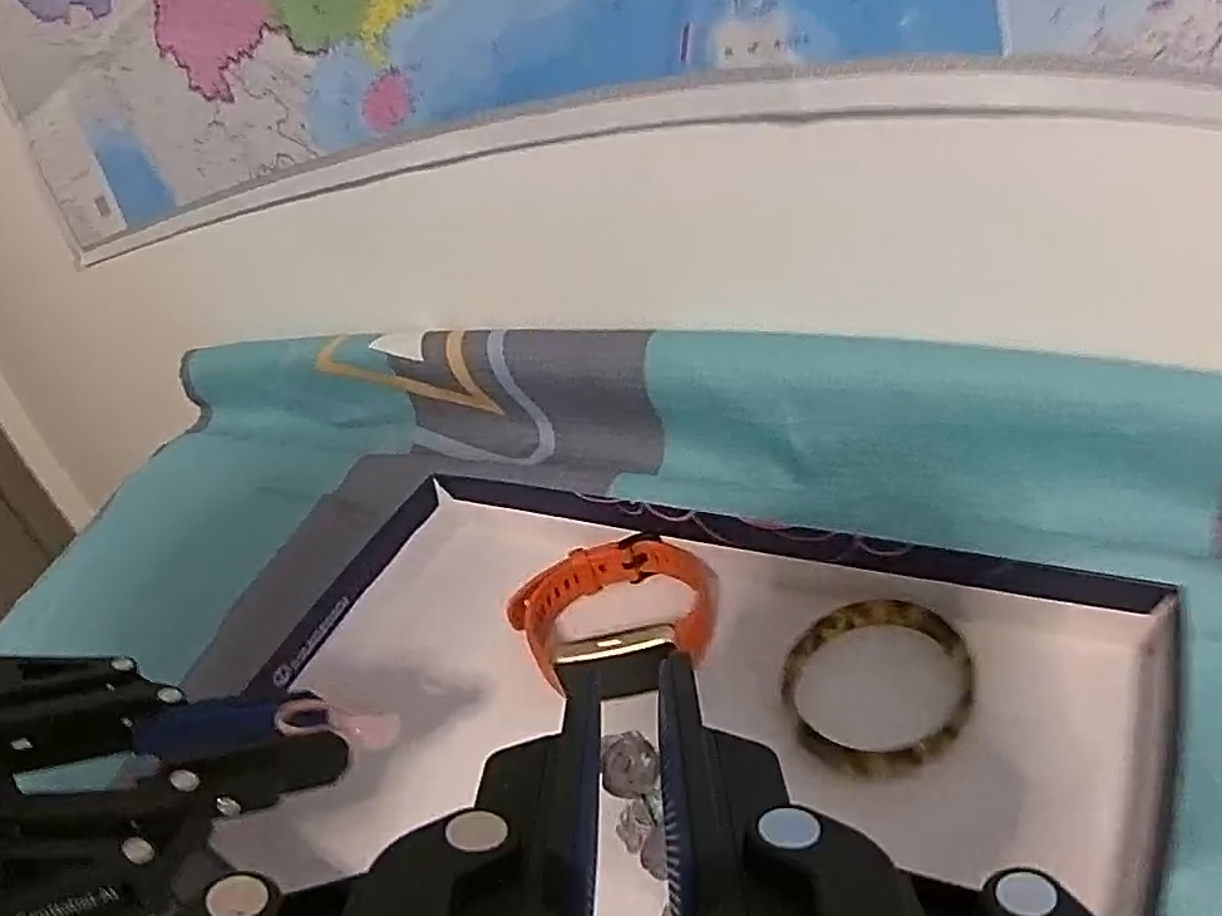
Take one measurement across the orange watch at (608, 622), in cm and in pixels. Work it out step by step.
Actual span ≈ 6.8 cm
Edge pixels: (541, 668), (701, 561)
Span in pixels = √((701 - 541)² + (668 - 561)²) = 192 px
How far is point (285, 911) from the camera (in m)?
0.063
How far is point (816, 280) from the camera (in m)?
0.295
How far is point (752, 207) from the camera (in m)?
0.287
